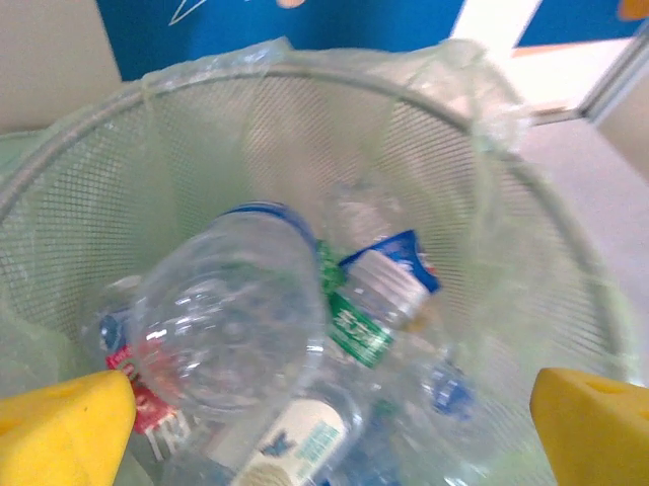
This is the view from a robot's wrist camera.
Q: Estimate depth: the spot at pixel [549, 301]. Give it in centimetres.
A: around 18.4 cm
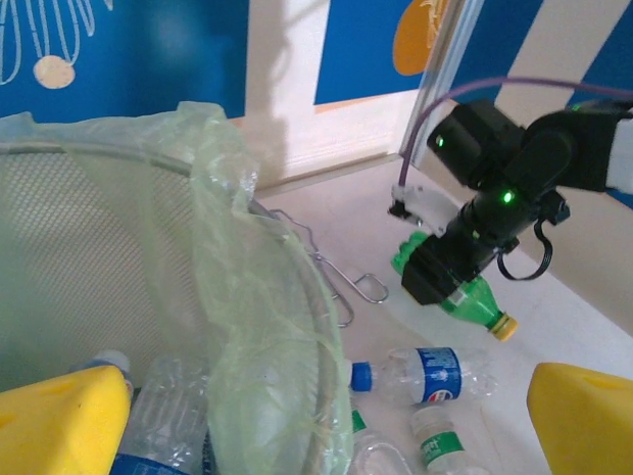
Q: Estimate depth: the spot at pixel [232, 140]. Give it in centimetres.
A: around 20.4 cm
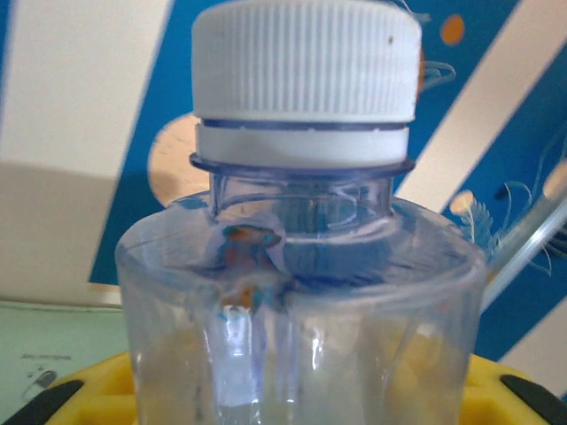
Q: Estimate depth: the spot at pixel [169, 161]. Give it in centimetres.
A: around 44.2 cm
